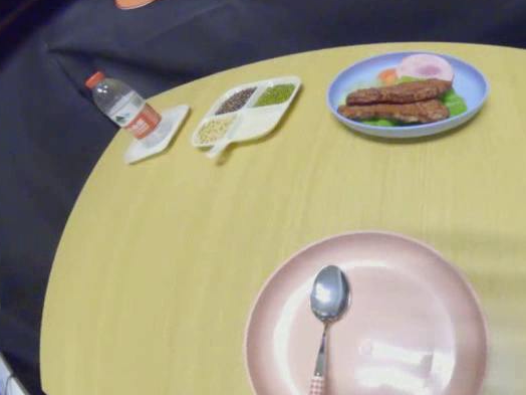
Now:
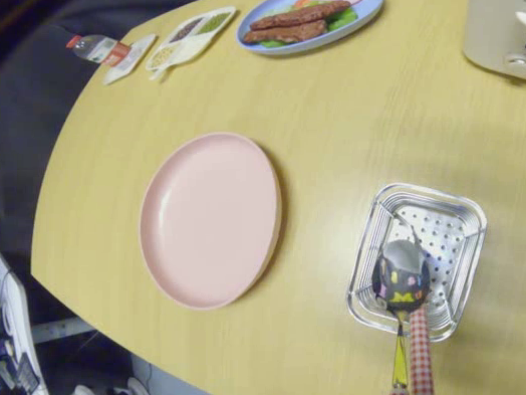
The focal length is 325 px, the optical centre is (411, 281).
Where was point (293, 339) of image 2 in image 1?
out of view
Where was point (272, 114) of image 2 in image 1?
[416, 208]
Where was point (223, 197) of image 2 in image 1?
[381, 313]
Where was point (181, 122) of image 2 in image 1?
[270, 213]
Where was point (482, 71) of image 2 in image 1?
out of view
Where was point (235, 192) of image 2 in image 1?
[401, 306]
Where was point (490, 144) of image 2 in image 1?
out of view
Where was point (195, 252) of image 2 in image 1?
[345, 389]
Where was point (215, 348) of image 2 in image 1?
out of view
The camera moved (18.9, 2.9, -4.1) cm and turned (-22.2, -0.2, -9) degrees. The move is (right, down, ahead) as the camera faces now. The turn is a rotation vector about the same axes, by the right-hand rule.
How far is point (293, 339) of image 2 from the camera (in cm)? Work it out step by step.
Same point in image 1: out of view, so can't triangulate
Depth by eye ~ 32.0 cm
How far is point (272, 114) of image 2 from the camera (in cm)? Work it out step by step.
Same point in image 1: (416, 208)
Lens distortion: too large to triangulate
Depth by eye ~ 30.2 cm
